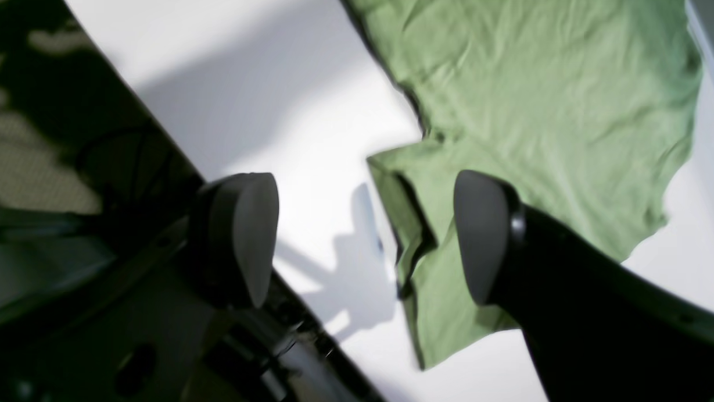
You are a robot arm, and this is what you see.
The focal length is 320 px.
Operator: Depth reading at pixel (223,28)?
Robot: Pixel (223,28) sits about 197 mm away.
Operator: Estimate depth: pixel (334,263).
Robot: The depth is 219 mm.
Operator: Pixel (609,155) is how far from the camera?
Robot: Roughly 312 mm from the viewpoint.
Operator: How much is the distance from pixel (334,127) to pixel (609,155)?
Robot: About 282 mm apart.
